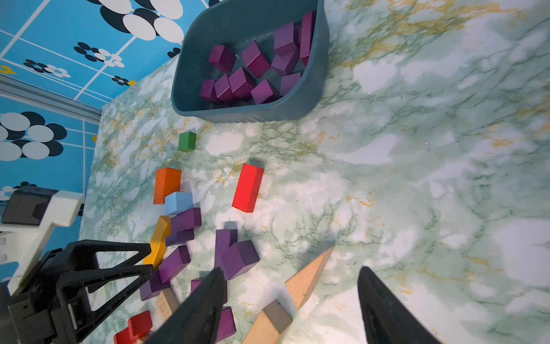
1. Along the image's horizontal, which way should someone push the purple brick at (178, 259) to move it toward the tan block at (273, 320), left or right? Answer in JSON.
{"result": "right"}
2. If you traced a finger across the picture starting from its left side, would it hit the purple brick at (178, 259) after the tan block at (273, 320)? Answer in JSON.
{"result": "no"}
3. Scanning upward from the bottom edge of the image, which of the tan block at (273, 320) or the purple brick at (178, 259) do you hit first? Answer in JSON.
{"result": "the tan block"}
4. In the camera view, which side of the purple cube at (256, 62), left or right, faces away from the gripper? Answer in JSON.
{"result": "left"}
